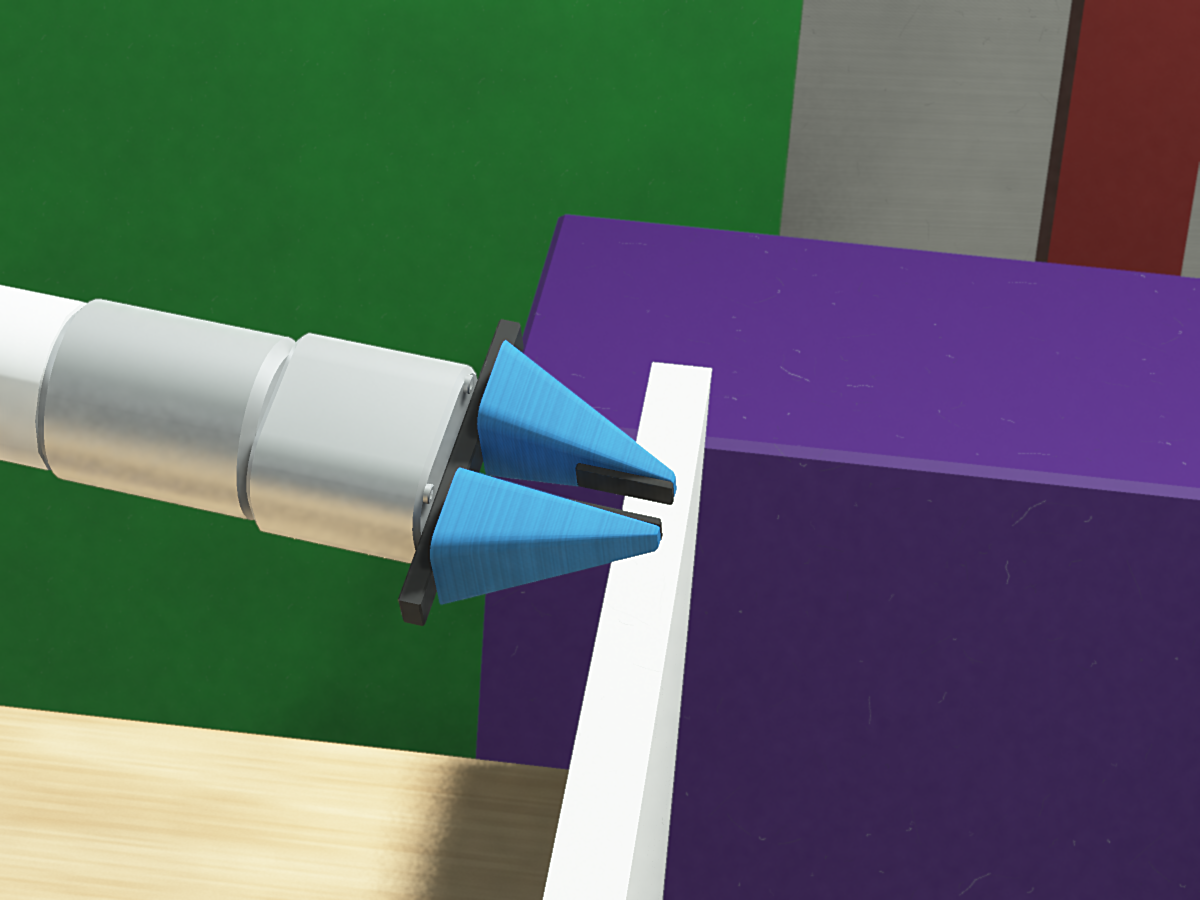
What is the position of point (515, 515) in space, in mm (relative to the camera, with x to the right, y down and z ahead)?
(-21, 16, 771)

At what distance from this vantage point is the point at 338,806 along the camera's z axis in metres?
1.072

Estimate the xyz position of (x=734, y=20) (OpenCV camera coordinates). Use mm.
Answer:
(76, -243, 1745)

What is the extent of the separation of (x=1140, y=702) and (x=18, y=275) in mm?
766

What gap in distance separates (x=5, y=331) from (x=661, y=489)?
0.574 ft

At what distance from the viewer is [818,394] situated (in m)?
1.459

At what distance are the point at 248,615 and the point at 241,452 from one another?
1177mm

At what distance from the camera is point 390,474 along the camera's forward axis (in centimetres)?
77.3

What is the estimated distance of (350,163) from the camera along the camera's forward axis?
1806mm

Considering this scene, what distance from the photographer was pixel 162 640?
1961 mm

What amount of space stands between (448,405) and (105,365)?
0.089m

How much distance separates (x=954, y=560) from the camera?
1420 mm

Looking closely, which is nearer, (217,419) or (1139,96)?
(217,419)

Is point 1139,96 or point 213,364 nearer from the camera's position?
point 213,364

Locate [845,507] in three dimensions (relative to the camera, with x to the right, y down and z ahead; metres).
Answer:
(0.113, 0.026, 1.414)

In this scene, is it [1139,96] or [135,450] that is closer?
[135,450]

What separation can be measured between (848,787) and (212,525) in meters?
0.582

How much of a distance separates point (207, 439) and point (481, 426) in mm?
70

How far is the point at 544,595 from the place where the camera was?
1.450m

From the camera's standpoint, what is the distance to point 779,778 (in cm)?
148.1

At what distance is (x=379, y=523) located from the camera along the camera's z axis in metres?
0.776
